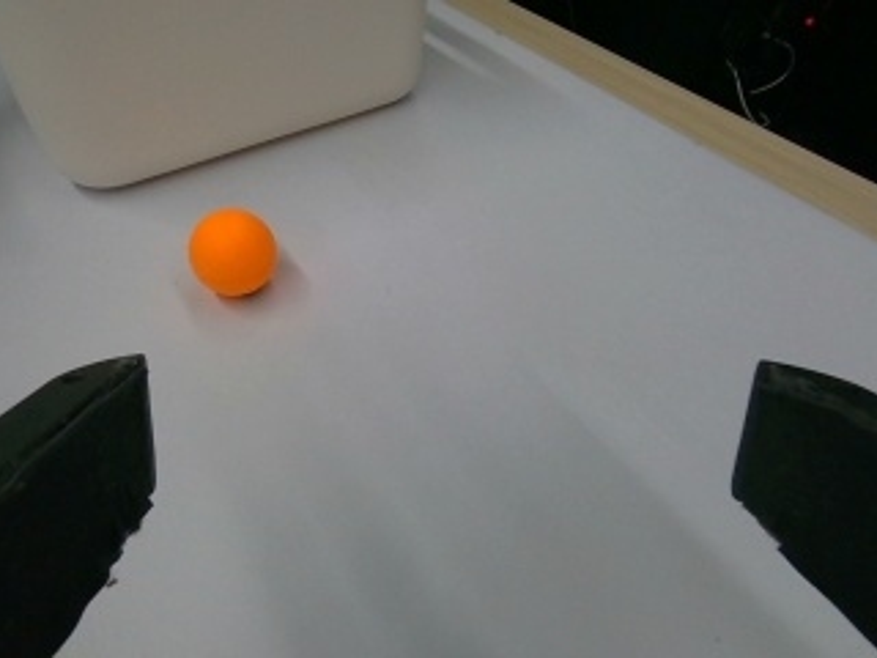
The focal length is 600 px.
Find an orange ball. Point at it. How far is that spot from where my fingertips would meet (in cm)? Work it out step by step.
Where the fingertips would meet: at (429, 363), depth ≈ 11.2 cm
Orange ball: at (231, 248), depth ≈ 26.0 cm
Forward = object depth - fingertip depth = 26.0 - 11.2 = 14.8 cm
Right of the fingertips ≈ -7.5 cm
Down from the fingertips ≈ -4.2 cm
Straight-line distance = sqrt(forward^2 + right^2 + down^2) = sqrt(14.8^2 + (-7.5)^2 + (-4.2)^2) = 17.1 cm
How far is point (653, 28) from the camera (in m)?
1.326
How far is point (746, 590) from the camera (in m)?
0.194
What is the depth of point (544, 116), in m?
0.396
